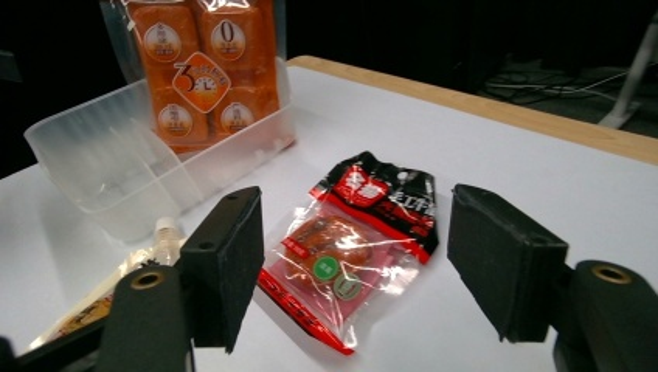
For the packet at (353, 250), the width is 4.0 inches.
